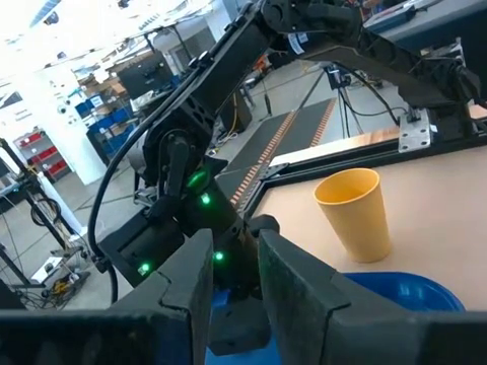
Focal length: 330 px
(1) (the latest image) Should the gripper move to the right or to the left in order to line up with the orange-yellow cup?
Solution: Right.
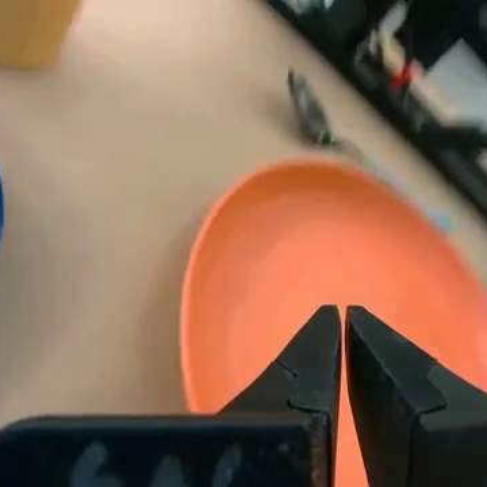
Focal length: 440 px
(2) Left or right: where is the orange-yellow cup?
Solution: Left.
